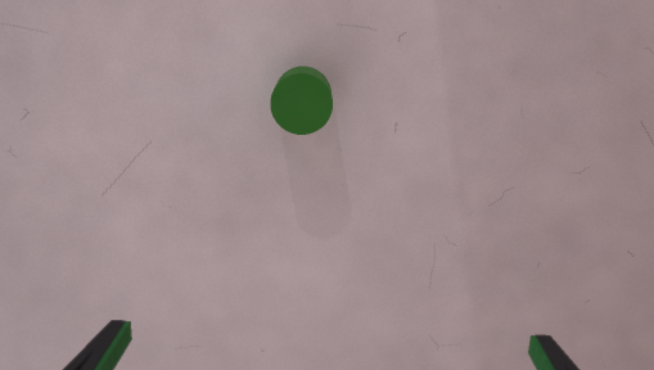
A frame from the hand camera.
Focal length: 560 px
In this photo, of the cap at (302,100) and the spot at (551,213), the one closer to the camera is the cap at (302,100).
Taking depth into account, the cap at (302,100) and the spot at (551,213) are 4 in apart.
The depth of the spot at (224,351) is 9 in.
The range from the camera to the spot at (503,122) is 8 in.
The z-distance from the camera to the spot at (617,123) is 8 in.
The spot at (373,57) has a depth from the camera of 7 in.
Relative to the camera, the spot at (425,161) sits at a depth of 8 in.
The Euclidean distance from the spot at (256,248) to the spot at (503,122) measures 4 in.
